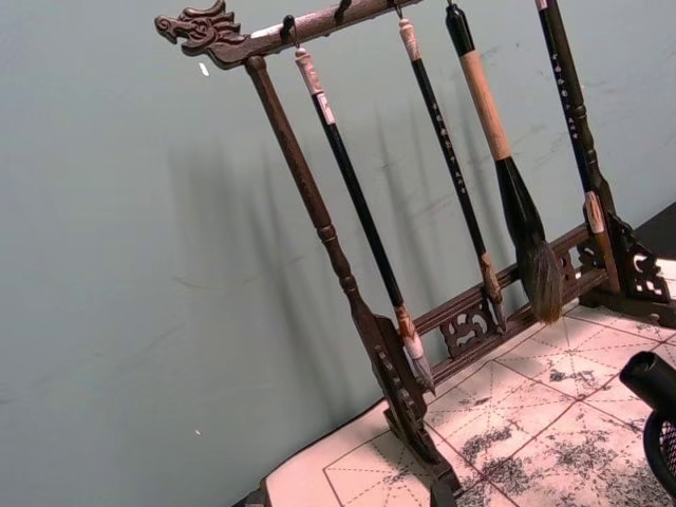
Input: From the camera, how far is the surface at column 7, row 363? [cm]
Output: Maybe 31.2 cm.
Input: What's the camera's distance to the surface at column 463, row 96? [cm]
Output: Around 40.5 cm.
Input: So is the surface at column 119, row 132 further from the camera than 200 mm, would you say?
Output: yes
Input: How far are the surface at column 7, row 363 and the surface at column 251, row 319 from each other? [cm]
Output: Straight line: 18.4 cm.
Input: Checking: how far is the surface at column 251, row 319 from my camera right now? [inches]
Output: 14.5 in or so.
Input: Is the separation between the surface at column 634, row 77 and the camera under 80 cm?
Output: yes
